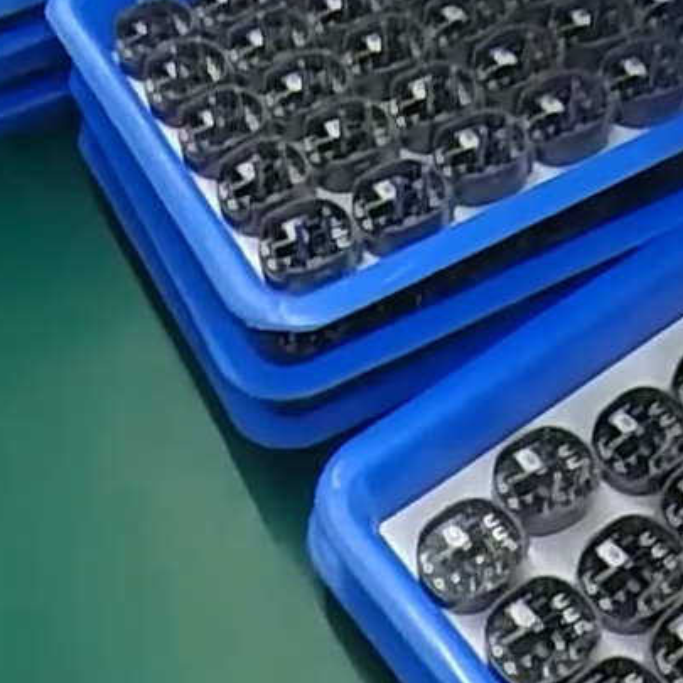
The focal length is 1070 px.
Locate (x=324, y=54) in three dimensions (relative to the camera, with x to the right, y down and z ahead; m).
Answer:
(-0.005, -0.090, 0.340)

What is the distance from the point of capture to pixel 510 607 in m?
0.27

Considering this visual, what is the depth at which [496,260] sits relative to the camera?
1.011 ft

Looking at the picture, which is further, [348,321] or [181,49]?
[181,49]

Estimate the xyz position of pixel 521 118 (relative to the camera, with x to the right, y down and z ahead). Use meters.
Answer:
(0.053, -0.065, 0.316)

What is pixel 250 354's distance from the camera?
11.82 inches

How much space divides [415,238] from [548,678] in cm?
11.6

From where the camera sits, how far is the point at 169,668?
33.0cm

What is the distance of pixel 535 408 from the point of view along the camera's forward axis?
0.30m

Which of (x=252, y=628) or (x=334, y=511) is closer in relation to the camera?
(x=334, y=511)

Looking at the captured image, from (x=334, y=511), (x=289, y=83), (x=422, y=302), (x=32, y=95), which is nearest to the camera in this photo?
(x=334, y=511)

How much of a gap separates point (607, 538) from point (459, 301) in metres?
0.08

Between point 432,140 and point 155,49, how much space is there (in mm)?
100

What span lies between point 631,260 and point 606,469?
0.06 metres

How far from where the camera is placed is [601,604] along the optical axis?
26.6cm

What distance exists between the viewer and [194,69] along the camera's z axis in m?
0.35

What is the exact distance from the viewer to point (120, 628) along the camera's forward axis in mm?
346

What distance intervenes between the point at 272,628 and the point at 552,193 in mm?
150

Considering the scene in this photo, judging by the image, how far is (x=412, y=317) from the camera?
302mm

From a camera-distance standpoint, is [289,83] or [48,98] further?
[48,98]

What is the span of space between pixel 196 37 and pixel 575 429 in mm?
174

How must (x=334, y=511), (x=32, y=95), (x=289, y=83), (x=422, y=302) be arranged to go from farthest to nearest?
1. (x=32, y=95)
2. (x=289, y=83)
3. (x=422, y=302)
4. (x=334, y=511)

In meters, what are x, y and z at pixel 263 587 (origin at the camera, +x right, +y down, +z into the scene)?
(-0.024, 0.075, 0.327)
